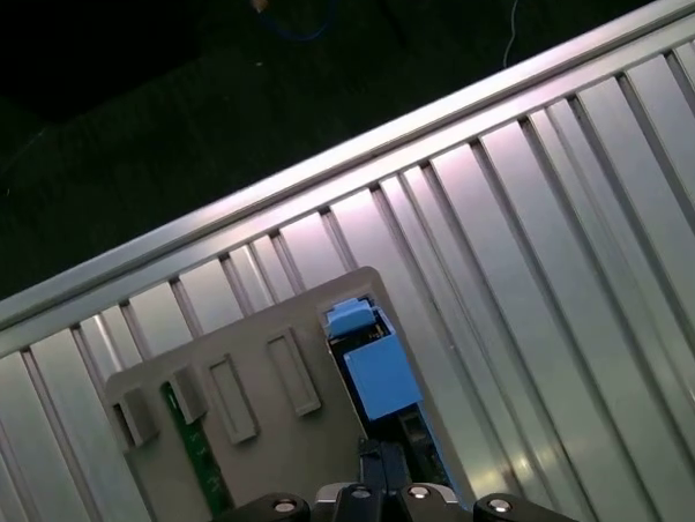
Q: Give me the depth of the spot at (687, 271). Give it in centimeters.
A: 32.2 centimeters
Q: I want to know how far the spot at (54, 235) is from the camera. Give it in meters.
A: 1.143 meters
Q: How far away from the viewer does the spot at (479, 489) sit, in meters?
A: 0.315 meters
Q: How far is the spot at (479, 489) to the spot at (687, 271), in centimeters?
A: 21.5 centimeters
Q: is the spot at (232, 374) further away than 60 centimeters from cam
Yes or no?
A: no
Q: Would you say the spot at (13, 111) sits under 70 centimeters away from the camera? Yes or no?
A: no
